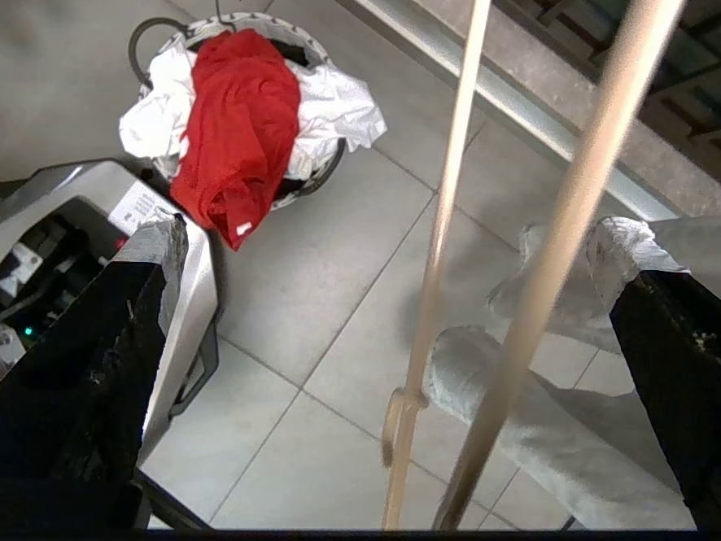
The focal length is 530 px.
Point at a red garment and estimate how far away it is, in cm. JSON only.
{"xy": [242, 127], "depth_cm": 95.8}
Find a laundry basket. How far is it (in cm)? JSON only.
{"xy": [299, 47], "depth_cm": 104.4}
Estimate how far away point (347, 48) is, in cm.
135.3
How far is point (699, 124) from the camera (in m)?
1.083
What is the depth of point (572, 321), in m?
0.680
